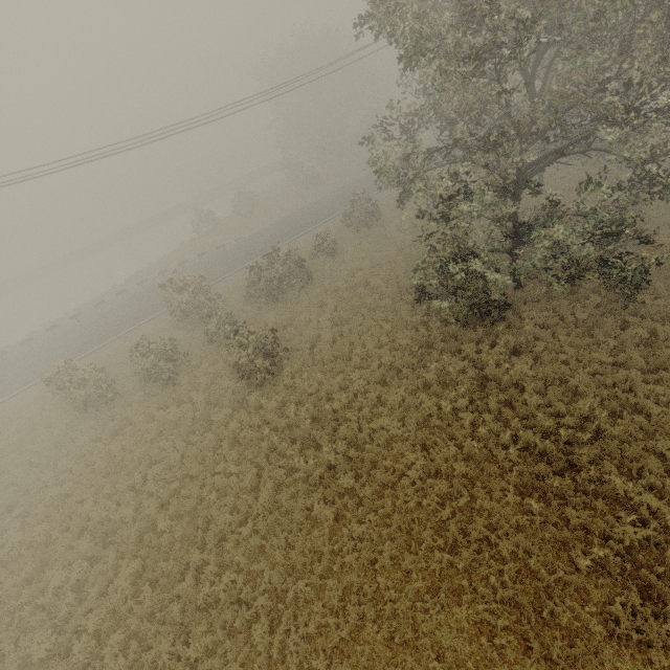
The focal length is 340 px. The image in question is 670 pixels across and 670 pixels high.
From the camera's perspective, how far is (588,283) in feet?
48.2

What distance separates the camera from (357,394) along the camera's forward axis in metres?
14.4

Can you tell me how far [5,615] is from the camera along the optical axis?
1122cm

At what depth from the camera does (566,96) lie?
10680 mm

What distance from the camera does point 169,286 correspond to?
70.0 feet

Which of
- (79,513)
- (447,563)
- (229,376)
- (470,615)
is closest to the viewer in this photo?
(470,615)

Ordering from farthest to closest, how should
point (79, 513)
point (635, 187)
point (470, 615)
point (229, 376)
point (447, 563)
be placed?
point (229, 376) → point (79, 513) → point (635, 187) → point (447, 563) → point (470, 615)

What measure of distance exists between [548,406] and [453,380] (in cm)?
327

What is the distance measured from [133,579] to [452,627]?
9.83 metres

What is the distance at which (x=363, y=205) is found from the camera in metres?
26.0

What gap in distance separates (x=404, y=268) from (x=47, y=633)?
70.2ft

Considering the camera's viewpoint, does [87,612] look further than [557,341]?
No

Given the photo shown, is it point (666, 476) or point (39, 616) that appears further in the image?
point (39, 616)

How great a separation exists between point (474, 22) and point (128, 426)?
68.0ft

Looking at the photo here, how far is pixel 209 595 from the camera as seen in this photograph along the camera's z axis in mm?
9719

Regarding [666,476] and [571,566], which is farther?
[666,476]

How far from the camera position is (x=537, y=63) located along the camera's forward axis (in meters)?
11.1

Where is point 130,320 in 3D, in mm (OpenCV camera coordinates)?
(-16190, -1118, 26500)

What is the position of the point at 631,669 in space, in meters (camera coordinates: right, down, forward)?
(5.94, 6.70, 6.71)

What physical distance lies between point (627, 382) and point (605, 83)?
946 cm
